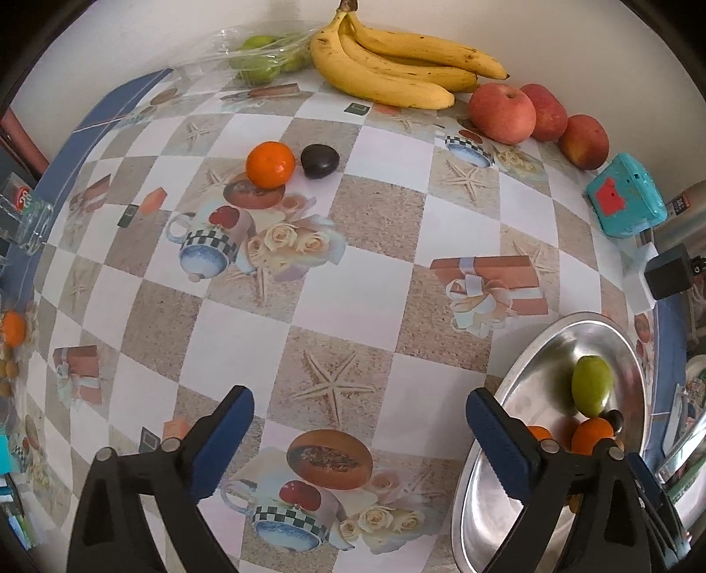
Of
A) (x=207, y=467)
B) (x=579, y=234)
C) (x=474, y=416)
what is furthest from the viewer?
(x=579, y=234)

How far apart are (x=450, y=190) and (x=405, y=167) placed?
1.62 inches

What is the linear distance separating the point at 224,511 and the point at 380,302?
183 millimetres

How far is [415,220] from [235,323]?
0.475ft

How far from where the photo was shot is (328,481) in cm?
14.5

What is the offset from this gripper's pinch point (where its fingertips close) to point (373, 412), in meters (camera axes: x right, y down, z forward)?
(0.010, 0.028, 0.026)

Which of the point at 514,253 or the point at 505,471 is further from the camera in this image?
the point at 514,253

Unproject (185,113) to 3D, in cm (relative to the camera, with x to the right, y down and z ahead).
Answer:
(-20.0, -22.9, 20.4)

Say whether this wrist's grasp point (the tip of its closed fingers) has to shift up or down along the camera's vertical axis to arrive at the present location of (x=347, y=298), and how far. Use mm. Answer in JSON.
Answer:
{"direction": "up", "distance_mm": 42}

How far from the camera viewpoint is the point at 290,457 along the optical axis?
14.7 centimetres

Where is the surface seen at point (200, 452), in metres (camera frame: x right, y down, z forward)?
(-0.046, 0.042, 0.062)

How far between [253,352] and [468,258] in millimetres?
162

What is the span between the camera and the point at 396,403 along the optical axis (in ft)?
0.522

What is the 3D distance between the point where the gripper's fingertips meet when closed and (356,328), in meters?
0.044

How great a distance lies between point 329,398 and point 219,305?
0.095 metres

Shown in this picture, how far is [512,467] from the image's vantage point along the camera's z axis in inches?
2.57

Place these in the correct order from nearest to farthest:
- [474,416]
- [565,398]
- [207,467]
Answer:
[207,467]
[474,416]
[565,398]

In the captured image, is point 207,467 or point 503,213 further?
point 503,213

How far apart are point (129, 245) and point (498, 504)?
14.47 inches

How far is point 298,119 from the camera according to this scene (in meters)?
0.205

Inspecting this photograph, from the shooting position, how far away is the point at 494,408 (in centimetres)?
8.8

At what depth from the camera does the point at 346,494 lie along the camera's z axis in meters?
0.143

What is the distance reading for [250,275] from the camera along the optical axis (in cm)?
17.2

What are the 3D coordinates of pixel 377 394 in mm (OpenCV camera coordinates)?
(12, 51, 160)

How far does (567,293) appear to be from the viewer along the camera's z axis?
0.185 m

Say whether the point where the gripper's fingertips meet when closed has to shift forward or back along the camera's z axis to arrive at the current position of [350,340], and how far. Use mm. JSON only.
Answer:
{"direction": "forward", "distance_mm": 36}

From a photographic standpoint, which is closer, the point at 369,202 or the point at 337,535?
the point at 337,535
